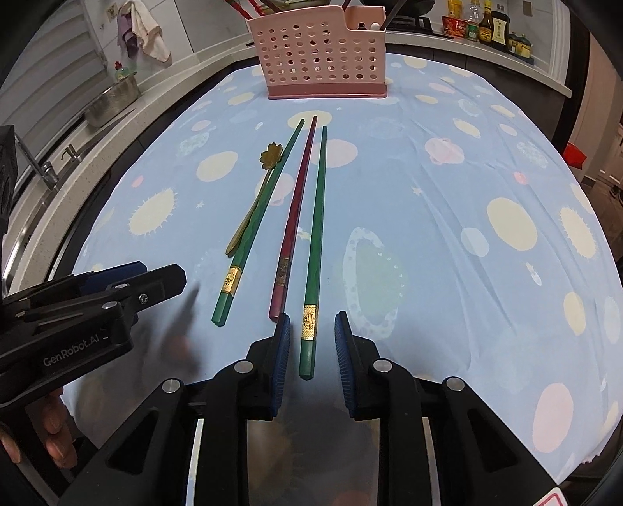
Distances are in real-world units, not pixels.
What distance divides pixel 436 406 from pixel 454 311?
72 mm

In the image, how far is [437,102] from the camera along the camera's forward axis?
252 mm

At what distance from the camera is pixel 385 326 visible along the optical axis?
123 mm

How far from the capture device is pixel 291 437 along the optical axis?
3.89 inches

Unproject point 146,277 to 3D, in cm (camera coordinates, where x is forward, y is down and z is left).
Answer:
(10.6, 0.9, 8.9)

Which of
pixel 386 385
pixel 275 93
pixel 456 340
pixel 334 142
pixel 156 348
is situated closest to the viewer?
pixel 386 385

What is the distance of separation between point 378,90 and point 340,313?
0.315m

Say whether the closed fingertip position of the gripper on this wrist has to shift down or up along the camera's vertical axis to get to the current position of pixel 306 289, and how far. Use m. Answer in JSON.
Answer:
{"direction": "up", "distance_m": 0.020}

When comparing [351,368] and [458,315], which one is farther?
[458,315]

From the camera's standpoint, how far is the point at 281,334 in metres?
0.104

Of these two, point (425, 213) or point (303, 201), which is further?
point (303, 201)

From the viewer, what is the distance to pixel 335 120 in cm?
24.2

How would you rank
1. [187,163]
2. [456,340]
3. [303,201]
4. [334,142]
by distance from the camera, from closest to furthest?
[456,340], [303,201], [334,142], [187,163]

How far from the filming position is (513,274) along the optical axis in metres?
0.122

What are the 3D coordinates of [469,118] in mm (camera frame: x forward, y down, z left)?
(226, -189, -207)

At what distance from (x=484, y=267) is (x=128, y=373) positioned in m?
0.261

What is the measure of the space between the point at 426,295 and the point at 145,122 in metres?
0.561

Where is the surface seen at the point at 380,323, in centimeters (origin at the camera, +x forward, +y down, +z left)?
(12.5, 3.4, -3.7)

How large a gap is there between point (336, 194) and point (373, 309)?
0.092m

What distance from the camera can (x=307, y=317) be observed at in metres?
0.131

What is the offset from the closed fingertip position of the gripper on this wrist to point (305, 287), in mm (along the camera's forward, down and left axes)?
(13, -21, 5)

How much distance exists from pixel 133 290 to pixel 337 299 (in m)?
0.111

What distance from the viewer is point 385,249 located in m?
0.148

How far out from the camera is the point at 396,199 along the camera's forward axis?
6.60 inches

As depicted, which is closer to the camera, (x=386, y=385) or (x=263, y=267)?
(x=386, y=385)

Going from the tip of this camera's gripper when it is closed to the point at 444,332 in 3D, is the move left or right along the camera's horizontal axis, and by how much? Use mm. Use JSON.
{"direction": "right", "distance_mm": 71}

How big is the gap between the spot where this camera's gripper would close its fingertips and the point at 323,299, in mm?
17
